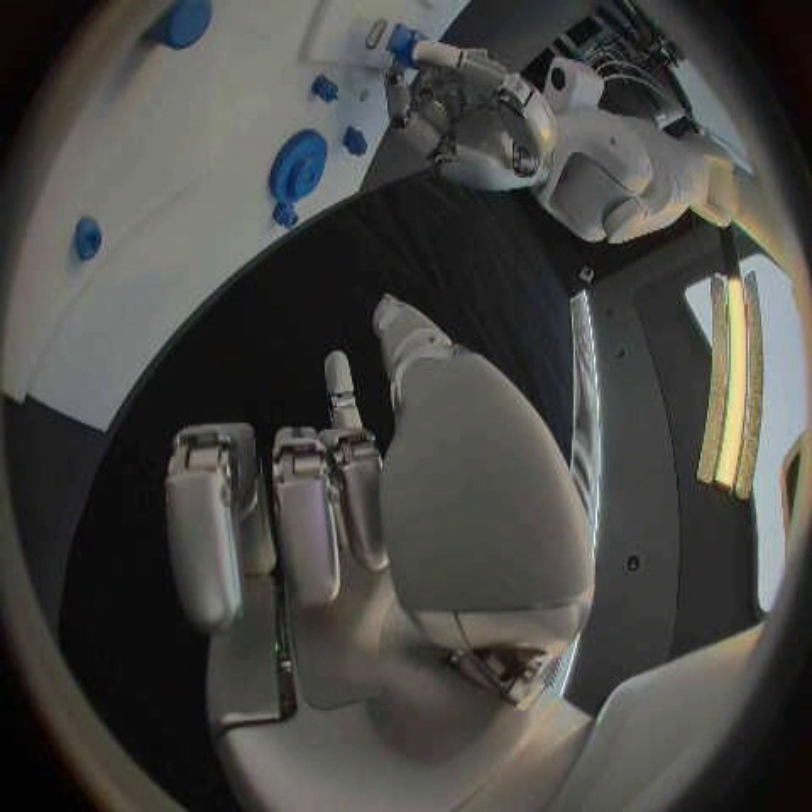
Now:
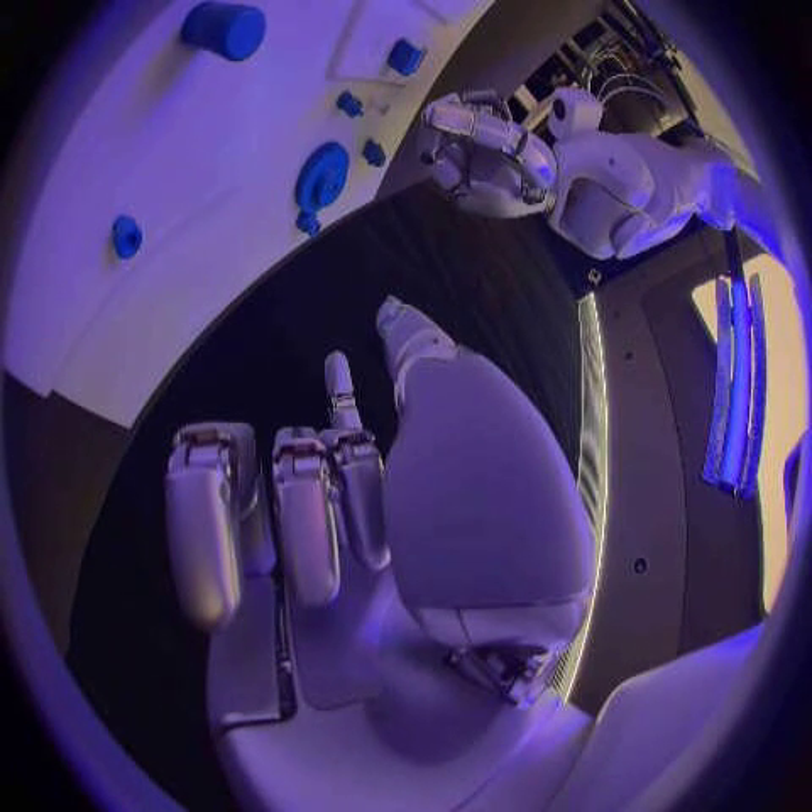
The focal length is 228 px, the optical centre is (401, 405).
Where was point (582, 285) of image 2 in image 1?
[574, 283]
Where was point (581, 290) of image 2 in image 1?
[573, 288]
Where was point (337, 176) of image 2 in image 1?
[314, 166]
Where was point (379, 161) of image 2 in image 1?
[360, 150]
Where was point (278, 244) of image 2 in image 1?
[254, 238]
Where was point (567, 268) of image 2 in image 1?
[559, 267]
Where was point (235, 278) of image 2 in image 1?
[209, 273]
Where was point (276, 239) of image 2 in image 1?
[251, 232]
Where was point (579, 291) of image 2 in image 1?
[571, 290]
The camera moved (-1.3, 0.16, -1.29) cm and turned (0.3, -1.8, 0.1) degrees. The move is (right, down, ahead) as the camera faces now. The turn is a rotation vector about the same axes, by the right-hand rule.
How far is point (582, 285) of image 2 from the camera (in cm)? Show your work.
In image 1: (574, 283)
Lens distortion: too large to triangulate
Estimated depth: about 181.4 cm
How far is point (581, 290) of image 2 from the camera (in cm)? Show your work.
In image 1: (573, 288)
Lens distortion: too large to triangulate
Estimated depth: about 183.9 cm
